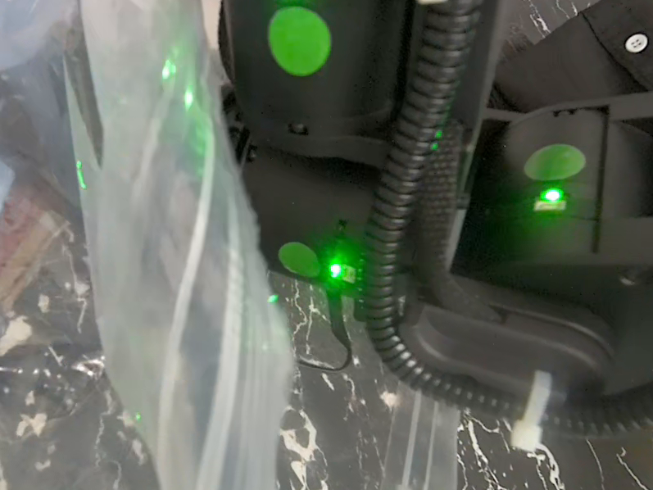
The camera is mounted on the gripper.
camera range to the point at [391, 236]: 5.5in.
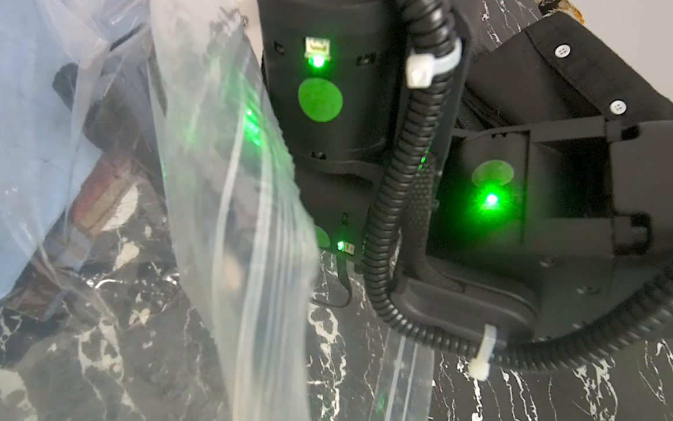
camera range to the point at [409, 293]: 5.9in.
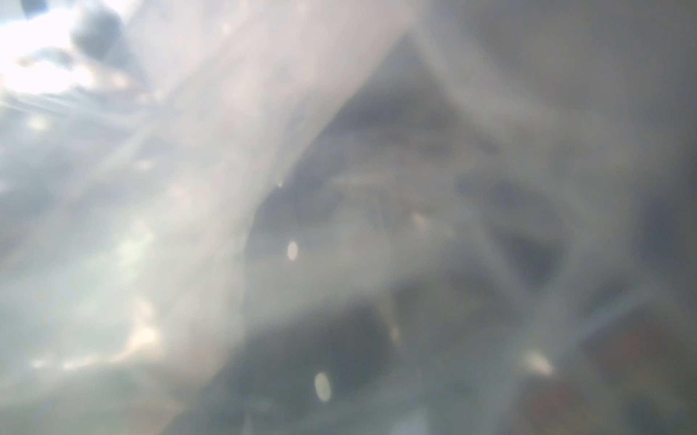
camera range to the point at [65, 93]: 18.6in.
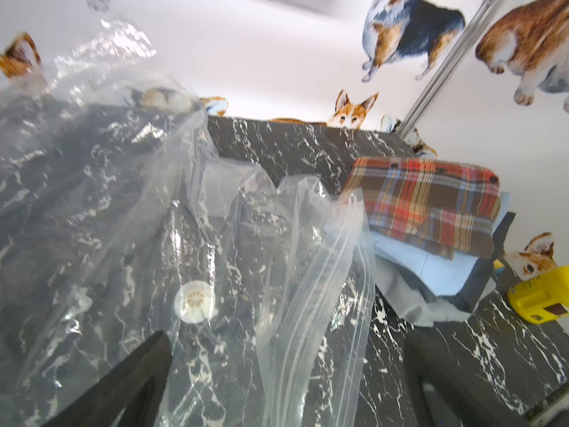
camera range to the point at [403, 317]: 15.9in.
